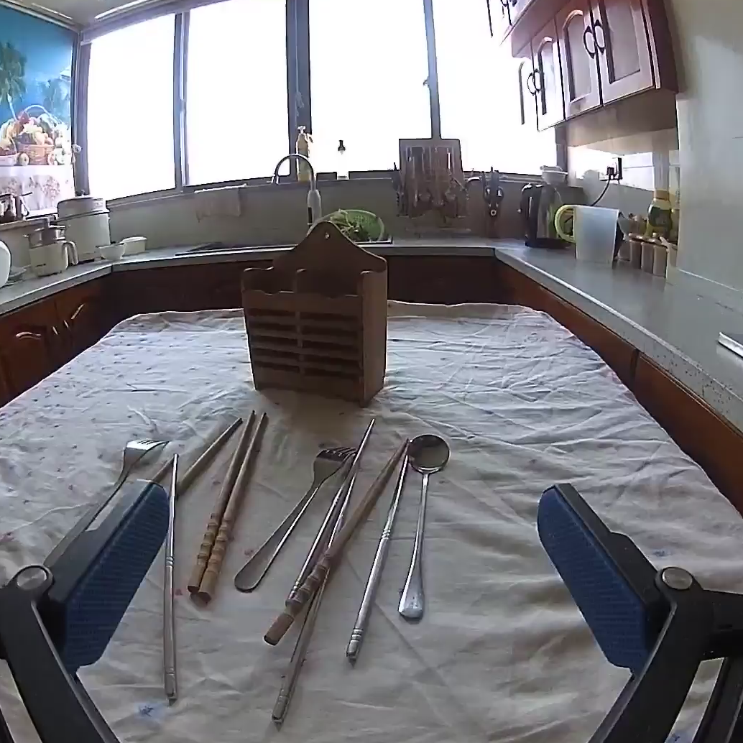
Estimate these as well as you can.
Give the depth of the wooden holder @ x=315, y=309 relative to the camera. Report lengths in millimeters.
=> The camera is 452 mm from the wooden holder @ x=315, y=309.
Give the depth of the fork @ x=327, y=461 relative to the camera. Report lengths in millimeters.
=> The camera is 361 mm from the fork @ x=327, y=461.
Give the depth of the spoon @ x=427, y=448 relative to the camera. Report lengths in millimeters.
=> The camera is 365 mm from the spoon @ x=427, y=448.
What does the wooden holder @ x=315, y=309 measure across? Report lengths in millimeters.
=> My estimate is 159 mm.
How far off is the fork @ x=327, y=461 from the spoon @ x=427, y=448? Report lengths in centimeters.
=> approx 8.5 cm
